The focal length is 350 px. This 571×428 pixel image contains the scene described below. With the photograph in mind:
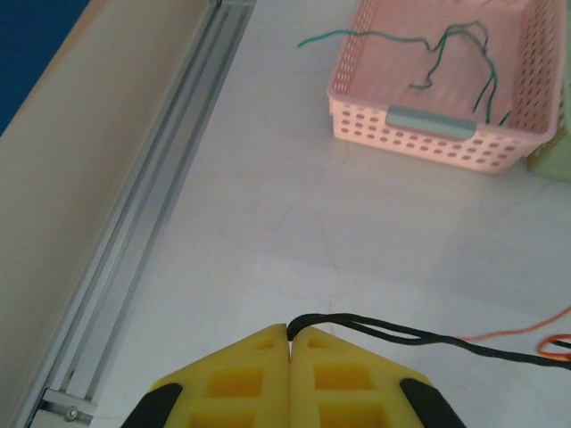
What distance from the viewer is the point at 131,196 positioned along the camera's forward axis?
1.407 feet

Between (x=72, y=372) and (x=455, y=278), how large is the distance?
1.289ft

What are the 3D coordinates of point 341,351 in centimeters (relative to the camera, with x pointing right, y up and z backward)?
(1.2, -3.0, -7.5)

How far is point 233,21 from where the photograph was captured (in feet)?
1.771

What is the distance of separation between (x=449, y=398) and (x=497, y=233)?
0.551 feet

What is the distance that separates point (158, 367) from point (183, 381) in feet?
1.013

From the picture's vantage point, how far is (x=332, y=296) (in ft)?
1.132

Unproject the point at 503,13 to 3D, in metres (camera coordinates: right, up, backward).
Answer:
(0.293, 0.269, -0.467)

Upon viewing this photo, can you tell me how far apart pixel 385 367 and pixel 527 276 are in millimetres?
344

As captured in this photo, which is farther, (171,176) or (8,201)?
(171,176)

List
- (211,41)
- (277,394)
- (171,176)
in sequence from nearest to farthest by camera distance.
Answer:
(277,394), (171,176), (211,41)

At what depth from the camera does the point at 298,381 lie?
0.064m

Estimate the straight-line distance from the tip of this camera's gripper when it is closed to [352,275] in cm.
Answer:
26.8

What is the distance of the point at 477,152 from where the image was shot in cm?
35.0

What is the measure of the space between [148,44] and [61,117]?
0.180m

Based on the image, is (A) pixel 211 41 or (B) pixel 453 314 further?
(A) pixel 211 41

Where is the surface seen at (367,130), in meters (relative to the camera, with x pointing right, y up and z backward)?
(0.087, 0.090, -0.378)

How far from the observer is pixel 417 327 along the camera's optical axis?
32.7cm

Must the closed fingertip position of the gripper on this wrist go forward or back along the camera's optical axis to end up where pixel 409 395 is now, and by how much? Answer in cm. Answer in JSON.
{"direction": "back", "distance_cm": 3.4}

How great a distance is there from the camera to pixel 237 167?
1.362ft

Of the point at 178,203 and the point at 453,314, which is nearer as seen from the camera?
the point at 453,314

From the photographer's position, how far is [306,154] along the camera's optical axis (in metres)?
0.414

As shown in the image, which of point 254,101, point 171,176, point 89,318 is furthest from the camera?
point 254,101

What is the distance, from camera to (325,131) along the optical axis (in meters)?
0.425

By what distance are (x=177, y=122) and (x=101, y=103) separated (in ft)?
0.306

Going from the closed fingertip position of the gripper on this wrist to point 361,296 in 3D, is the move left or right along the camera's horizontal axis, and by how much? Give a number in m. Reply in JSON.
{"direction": "right", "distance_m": 0.072}

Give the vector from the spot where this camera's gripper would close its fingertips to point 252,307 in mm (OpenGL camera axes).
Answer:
(-34, -58, -254)
